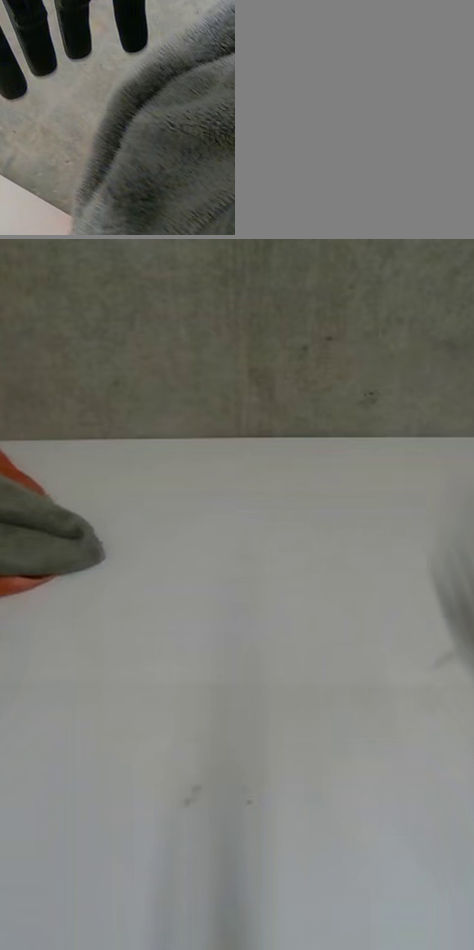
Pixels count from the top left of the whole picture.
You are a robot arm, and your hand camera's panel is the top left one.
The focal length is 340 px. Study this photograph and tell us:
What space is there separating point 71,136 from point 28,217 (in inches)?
5.70

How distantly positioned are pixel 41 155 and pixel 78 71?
5.27 inches

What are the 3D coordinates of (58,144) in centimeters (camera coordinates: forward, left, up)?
(49.9, 8.7, -4.0)

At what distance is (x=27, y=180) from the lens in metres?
0.495

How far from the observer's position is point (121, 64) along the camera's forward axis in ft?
1.658

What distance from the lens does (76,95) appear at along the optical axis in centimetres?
49.8

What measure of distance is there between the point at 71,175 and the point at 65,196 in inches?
1.36

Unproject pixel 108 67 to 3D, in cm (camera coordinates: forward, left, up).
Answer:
(50.2, 1.3, 7.2)

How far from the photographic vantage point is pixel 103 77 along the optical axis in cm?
50.2

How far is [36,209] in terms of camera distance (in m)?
0.439

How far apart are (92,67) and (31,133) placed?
13.0cm

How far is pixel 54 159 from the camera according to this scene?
1.638 feet

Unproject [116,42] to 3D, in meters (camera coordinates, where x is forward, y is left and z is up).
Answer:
(0.501, 0.001, 0.108)

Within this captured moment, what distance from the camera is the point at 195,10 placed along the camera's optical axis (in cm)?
51.7

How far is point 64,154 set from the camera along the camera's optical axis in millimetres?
501

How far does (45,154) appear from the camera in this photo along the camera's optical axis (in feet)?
1.629

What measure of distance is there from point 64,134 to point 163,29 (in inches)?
8.47

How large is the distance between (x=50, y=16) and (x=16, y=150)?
19.5cm
